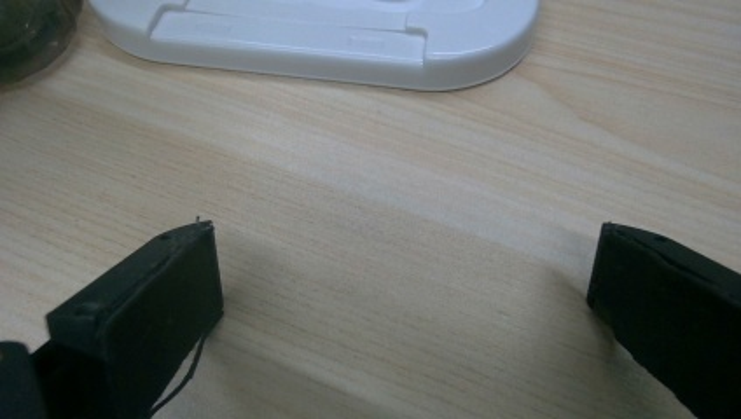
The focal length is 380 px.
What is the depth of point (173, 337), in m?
0.066
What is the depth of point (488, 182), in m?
0.114
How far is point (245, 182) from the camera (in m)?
0.115
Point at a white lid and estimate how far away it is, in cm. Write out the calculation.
Position in the image: (350, 34)
Edges: (117, 45), (530, 45)
Apparent size = 530 - 117 = 413 px
Real size ~ 14.6 cm
Distance = focal length * real size / apparent size = 380 * 14.6 / 413 = 13.4 cm
